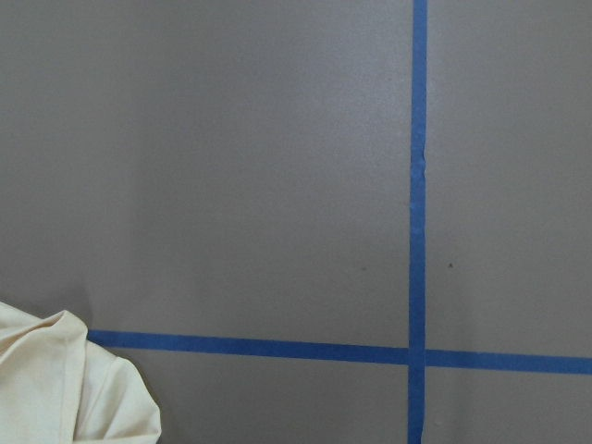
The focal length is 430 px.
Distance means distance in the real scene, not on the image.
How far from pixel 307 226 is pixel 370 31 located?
14.7 cm

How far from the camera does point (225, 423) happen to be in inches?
10.17

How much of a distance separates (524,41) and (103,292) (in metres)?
0.334

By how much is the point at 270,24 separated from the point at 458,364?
0.262m

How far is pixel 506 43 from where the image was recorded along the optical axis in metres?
0.299

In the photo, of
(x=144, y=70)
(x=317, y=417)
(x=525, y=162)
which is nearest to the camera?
(x=317, y=417)

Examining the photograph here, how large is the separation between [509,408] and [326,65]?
25.0 cm

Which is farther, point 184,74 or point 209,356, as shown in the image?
point 184,74

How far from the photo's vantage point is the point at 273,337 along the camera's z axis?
0.267 m

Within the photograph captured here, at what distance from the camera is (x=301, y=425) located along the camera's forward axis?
0.842ft

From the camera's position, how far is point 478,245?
274 millimetres

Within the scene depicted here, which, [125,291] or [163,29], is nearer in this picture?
[125,291]

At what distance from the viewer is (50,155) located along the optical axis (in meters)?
0.294

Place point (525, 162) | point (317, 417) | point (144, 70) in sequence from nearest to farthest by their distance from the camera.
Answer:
point (317, 417), point (525, 162), point (144, 70)

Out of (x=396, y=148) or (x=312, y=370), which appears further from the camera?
(x=396, y=148)

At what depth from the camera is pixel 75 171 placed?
0.955ft

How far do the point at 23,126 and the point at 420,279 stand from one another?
290 mm

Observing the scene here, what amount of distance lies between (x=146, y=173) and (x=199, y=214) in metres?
0.047

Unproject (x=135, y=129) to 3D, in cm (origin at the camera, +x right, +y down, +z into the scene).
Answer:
(-11.2, -6.3, 29.6)

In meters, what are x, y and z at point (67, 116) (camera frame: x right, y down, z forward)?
(-0.161, -0.073, 0.299)

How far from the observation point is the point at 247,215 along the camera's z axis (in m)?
0.282

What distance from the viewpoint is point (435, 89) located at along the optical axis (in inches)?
11.60

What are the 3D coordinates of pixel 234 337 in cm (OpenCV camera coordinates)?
(-3.9, 7.3, 26.8)
